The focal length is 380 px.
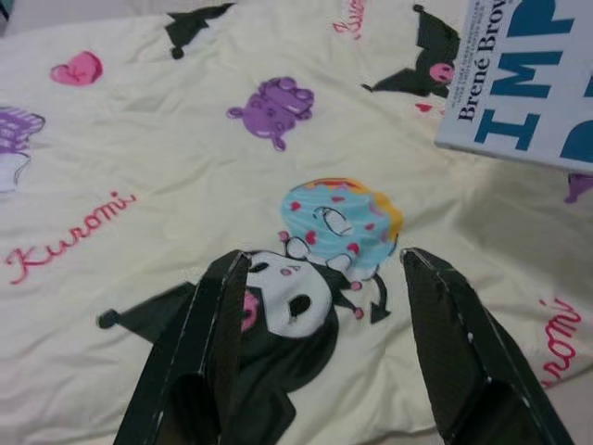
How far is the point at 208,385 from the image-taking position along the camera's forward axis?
7.0 centimetres

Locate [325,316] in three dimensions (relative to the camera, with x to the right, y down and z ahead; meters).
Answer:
(0.023, 0.080, 0.333)

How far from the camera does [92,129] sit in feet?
1.551

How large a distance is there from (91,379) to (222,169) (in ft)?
0.812

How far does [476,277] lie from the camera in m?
0.343

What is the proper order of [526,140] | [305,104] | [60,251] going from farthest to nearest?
[305,104] > [60,251] > [526,140]

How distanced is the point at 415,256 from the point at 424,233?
292 mm

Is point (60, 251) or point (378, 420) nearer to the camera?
point (378, 420)

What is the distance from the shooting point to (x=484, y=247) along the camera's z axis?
1.179 feet

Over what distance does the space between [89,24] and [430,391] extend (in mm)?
707

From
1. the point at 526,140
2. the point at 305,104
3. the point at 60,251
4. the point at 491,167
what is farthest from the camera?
the point at 305,104

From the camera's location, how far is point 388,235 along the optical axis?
0.384 m

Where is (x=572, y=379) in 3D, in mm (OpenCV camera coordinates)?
(225, 127, 314)

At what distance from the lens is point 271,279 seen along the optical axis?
0.347 m

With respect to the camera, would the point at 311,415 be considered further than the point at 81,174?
No

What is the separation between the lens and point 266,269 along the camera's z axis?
1.165 feet

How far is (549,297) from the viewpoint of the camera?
325mm

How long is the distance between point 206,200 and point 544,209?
0.352 metres

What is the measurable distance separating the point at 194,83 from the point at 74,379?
385 millimetres

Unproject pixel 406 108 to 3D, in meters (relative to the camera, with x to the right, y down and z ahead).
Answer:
(0.141, -0.153, 0.499)

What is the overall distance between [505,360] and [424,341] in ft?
0.092

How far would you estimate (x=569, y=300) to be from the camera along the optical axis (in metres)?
0.321

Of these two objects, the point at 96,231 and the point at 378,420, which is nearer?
the point at 378,420
